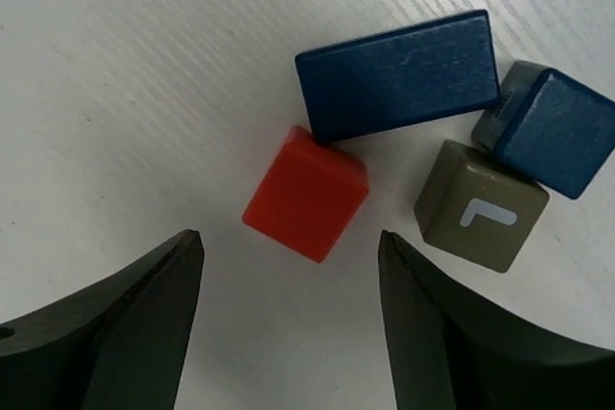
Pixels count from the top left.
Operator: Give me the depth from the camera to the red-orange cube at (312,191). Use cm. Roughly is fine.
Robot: Its depth is about 16 cm.
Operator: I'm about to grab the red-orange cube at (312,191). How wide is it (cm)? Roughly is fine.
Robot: Maybe 3 cm.
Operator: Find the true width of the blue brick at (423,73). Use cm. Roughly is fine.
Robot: That'd be about 3 cm.
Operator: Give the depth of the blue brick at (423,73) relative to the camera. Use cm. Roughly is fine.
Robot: About 16 cm.
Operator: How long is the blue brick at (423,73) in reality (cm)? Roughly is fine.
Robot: It's 6 cm long.
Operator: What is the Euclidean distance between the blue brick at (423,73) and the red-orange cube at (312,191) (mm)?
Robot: About 50 mm, straight-line.
